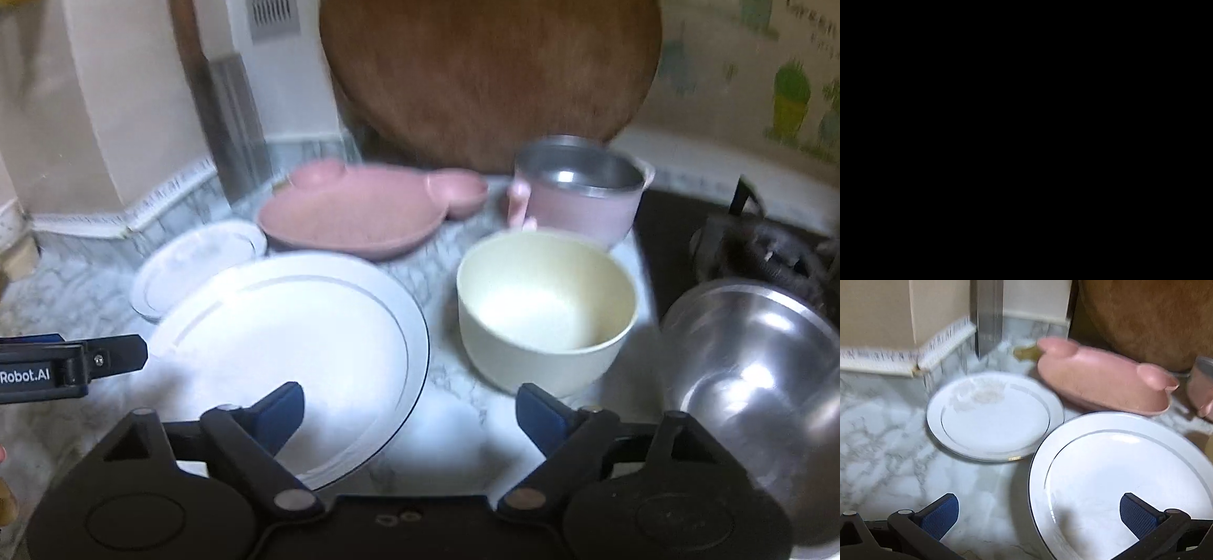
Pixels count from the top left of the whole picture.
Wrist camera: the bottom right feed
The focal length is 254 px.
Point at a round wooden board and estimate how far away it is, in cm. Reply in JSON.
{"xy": [1168, 287], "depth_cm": 35.5}
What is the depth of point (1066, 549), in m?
0.163
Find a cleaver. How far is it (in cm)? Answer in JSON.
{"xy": [988, 297], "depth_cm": 36.5}
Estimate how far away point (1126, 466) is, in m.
0.250
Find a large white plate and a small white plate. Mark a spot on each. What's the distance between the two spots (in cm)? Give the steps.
Large white plate: pixel (1127, 480), depth ≈ 23.9 cm
Small white plate: pixel (995, 416), depth ≈ 30.3 cm
Offset across the image ≈ 15.6 cm
Depth offset = 30.3 − 23.9 = 6.4 cm
Straight-line distance = √(offset across the image² + depth offset²) = √(15.6² + 6.4²) = 16.9 cm
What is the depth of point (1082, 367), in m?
0.409
